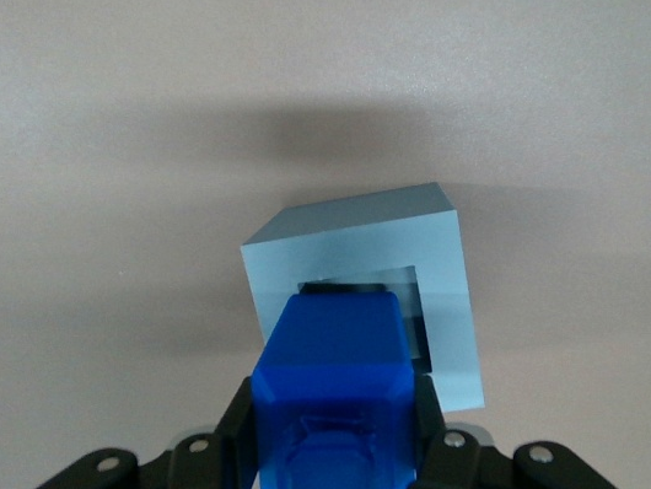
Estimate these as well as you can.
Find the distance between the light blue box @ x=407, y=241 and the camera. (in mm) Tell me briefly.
From the lens, the light blue box @ x=407, y=241 is about 193 millimetres away.
